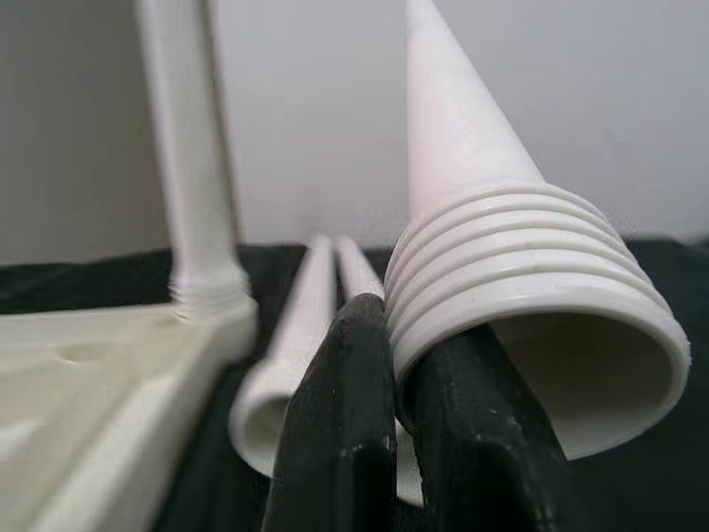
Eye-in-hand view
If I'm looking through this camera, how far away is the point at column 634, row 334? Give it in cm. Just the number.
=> 7.2
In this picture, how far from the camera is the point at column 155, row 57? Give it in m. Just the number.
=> 0.253
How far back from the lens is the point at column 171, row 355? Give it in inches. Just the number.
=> 10.3
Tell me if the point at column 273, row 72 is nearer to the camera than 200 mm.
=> no
